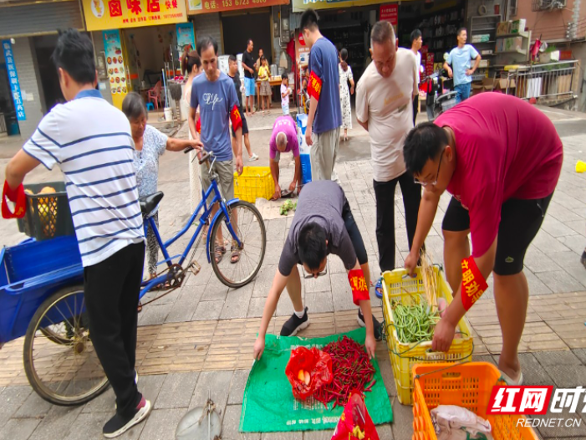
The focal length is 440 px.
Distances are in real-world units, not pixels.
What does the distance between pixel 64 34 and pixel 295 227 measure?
63.4 inches

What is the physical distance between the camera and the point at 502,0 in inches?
547

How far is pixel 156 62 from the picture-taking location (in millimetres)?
16991

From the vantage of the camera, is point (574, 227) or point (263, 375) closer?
point (263, 375)

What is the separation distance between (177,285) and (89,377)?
94cm

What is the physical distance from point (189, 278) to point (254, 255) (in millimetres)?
707

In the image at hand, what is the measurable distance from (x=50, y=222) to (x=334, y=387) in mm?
2096

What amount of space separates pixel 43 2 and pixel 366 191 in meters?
13.0

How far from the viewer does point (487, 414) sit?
235cm

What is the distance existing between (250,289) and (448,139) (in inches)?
102

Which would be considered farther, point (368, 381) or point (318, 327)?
point (318, 327)

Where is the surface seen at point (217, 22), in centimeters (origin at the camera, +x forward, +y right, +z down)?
(1382, -235, -618)

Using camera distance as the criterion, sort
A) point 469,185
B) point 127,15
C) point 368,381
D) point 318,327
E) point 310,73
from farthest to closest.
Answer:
point 127,15
point 310,73
point 318,327
point 368,381
point 469,185

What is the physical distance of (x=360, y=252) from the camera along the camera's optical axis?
2940 mm

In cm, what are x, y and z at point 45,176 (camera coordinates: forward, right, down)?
(987, -553, -98)

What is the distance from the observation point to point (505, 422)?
2203 millimetres

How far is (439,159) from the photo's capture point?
203 centimetres

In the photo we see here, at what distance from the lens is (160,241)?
363 cm

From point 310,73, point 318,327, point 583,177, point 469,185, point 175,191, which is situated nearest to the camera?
point 469,185

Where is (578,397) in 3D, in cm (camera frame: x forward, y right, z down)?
(255, 165, 102)

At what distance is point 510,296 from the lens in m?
2.48

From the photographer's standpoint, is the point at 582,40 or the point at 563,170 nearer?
the point at 563,170

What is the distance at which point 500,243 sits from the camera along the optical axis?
2.46 meters
